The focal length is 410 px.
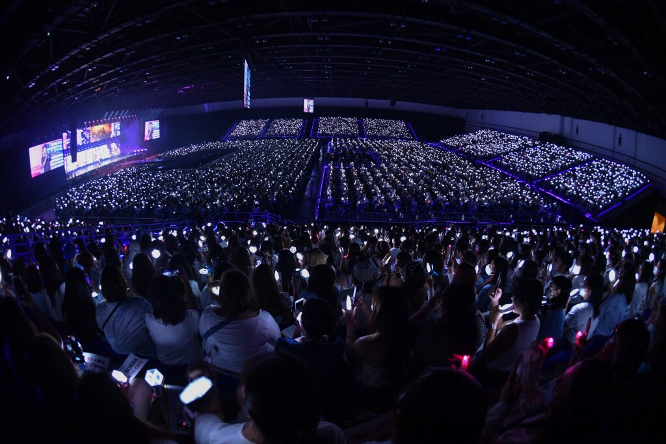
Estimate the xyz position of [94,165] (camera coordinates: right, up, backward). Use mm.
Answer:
(-24112, 5691, -41062)

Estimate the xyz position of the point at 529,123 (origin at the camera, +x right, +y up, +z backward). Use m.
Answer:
(21.66, 10.85, -44.69)

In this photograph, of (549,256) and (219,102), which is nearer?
(549,256)

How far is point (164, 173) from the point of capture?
3328 cm

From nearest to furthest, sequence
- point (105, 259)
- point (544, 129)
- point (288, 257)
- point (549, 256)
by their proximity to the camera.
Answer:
point (288, 257), point (105, 259), point (549, 256), point (544, 129)

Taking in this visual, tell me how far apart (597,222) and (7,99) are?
27.6 metres

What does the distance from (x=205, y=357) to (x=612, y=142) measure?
36.9 metres

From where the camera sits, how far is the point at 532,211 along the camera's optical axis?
2162 cm

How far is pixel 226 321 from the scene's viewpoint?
2980 millimetres

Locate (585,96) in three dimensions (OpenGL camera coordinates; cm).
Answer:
(1254, 621, -2014)

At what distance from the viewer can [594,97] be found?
59.9ft

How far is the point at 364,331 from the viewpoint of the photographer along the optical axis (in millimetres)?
4062

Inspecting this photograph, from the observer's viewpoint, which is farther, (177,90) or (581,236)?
(177,90)

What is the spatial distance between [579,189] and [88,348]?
28898 mm

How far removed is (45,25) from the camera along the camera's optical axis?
35.0 feet

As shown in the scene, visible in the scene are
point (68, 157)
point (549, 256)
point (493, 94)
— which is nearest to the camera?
point (549, 256)

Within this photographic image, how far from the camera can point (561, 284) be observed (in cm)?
399

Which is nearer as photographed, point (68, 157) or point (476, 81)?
point (476, 81)

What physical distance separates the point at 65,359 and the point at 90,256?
4.45m

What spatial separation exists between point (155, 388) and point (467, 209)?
72.5ft

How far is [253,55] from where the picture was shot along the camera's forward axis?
65.8ft

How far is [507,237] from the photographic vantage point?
10.3 m

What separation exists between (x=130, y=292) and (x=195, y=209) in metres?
16.2
